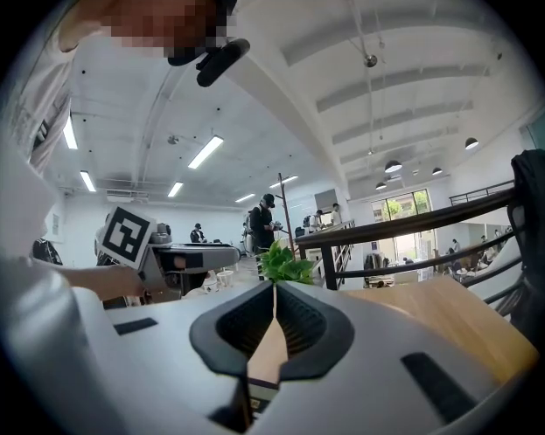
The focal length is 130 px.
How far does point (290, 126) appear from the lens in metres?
1.294

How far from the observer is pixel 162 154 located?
3.031 m

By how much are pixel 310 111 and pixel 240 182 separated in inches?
178.58

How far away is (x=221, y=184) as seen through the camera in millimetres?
6218

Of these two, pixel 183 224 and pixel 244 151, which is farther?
pixel 183 224

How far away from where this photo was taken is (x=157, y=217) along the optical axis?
4.571 metres

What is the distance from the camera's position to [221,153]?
3.899m

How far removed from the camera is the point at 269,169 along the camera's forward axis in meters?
5.588

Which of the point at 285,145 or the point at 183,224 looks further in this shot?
the point at 183,224

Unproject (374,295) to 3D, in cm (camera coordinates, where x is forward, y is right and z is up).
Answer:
(41.0, 41.4, -31.8)

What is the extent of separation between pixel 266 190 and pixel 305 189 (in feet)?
6.895

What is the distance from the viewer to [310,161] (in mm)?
5343

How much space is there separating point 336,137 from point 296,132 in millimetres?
3482

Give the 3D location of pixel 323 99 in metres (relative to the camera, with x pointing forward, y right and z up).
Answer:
(2.423, 1.211, 2.840)

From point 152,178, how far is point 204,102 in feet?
12.717

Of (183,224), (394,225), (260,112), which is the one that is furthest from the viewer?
(183,224)

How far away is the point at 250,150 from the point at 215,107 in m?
1.940

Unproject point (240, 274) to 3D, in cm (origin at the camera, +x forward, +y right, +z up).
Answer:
(394.1, -102.3, -181.5)

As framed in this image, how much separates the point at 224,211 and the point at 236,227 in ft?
3.685

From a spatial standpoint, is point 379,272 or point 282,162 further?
point 282,162

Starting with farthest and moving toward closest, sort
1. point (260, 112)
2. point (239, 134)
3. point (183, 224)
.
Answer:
1. point (183, 224)
2. point (239, 134)
3. point (260, 112)

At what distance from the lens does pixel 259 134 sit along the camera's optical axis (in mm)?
3377

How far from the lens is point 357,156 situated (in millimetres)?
4710
